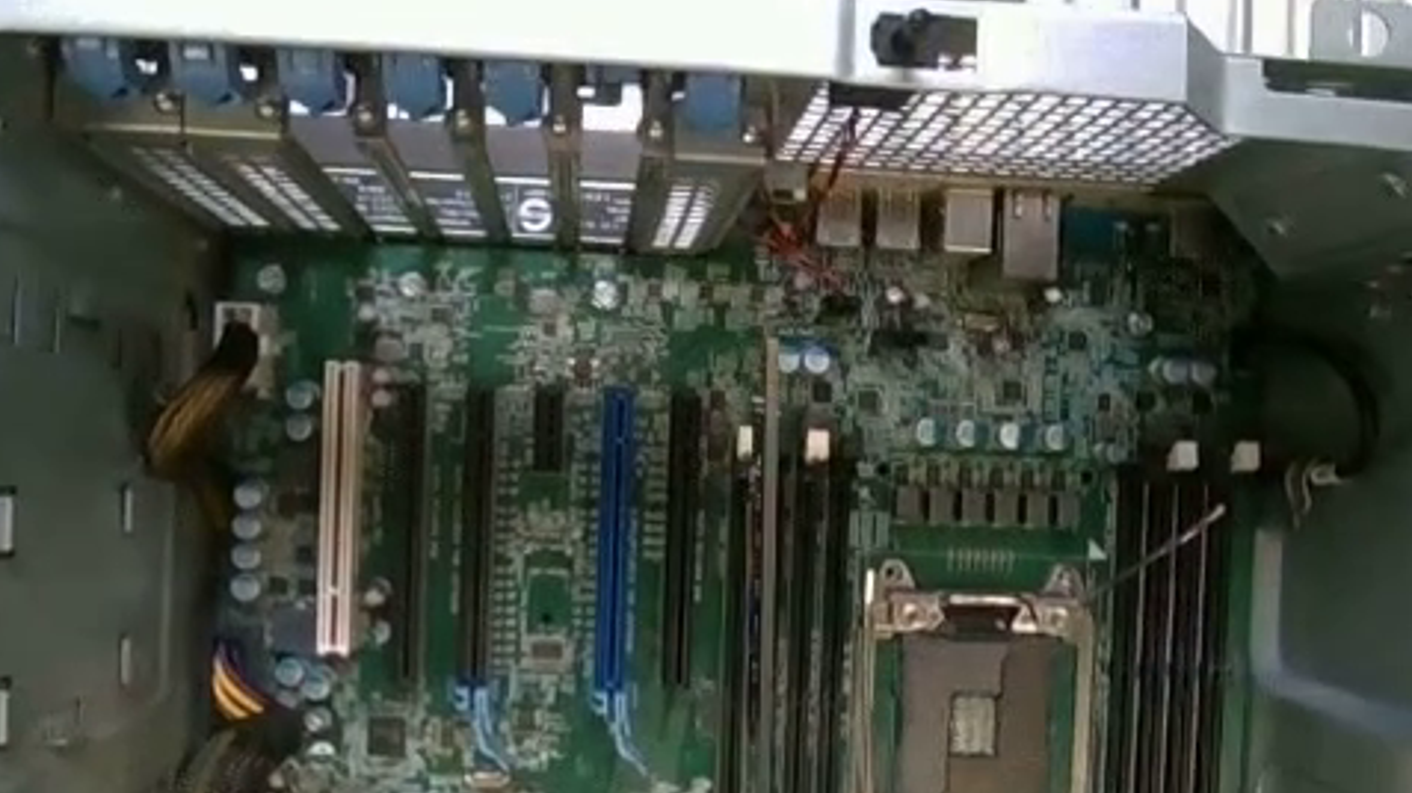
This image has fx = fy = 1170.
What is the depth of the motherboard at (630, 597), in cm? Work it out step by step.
Physical size ≈ 32.0 cm
Endpoints: (220, 621), (1236, 564)
Size in pixels = √((1236 − 220)² + (621 − 564)²) = 1018 px
Distance = focal length × physical size ÷ size in pixels = 1170 × 32.0 ÷ 1018 = 36.8 cm
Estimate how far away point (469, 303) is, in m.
0.356
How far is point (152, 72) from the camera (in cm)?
23.7
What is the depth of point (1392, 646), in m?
0.315
